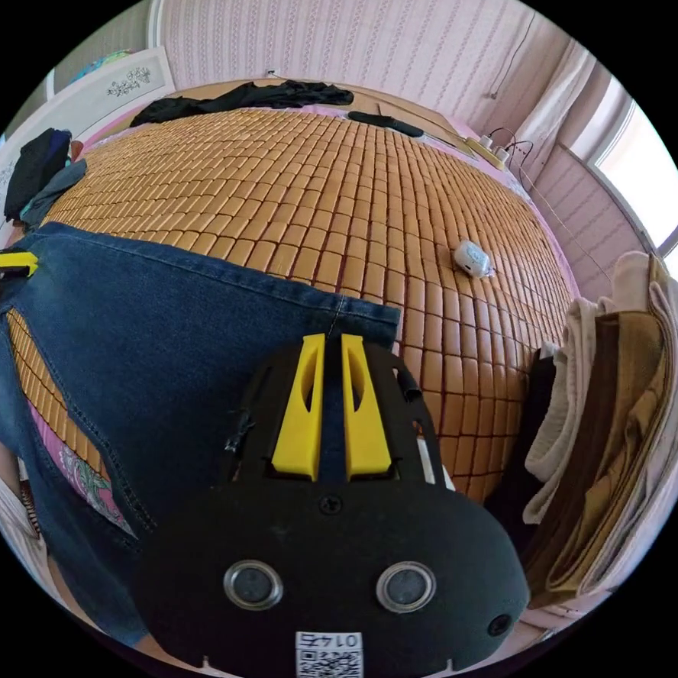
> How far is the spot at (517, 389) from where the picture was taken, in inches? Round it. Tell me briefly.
The estimated depth of the spot at (517, 389) from the camera is 8 inches.
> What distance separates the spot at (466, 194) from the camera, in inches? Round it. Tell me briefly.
Relative to the camera, the spot at (466, 194) sits at a depth of 13 inches.
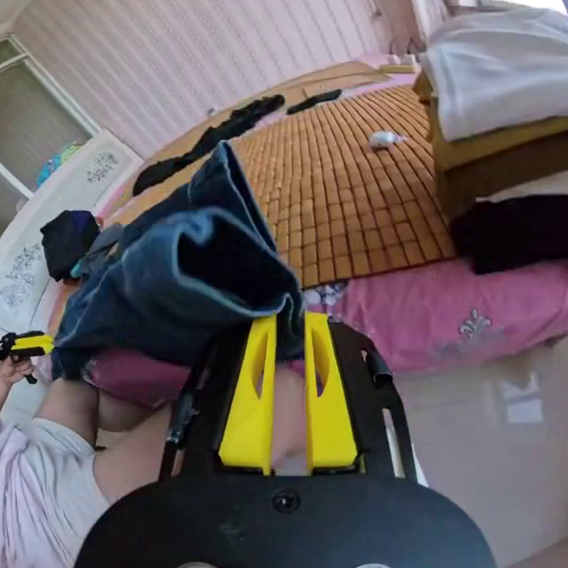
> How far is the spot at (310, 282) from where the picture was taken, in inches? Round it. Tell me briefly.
The estimated depth of the spot at (310, 282) from the camera is 12 inches.
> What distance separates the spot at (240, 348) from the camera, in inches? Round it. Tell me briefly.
Relative to the camera, the spot at (240, 348) sits at a depth of 4 inches.
